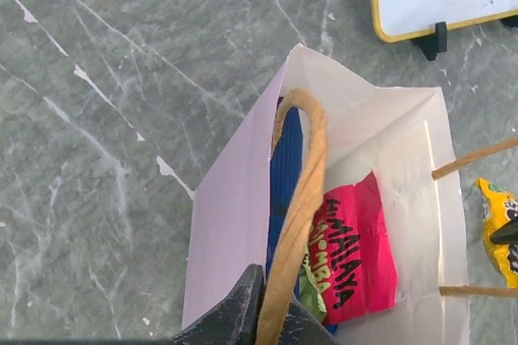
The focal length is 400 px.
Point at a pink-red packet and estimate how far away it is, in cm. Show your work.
Pixel: (351, 262)
Edge pixels: (336, 188), (363, 314)
Size in the image = √((363 - 336)² + (314 - 188)²) = 129 px
Actual size ≈ 7.4 cm
Depth = focal length × actual size / size in the image = 400 × 7.4 / 129 = 22.9 cm
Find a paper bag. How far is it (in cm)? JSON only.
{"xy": [390, 132], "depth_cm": 22.0}
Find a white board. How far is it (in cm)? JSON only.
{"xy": [408, 8], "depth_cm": 42.3}
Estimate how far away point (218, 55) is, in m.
0.405
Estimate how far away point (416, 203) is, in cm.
21.1
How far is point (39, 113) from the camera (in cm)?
34.9
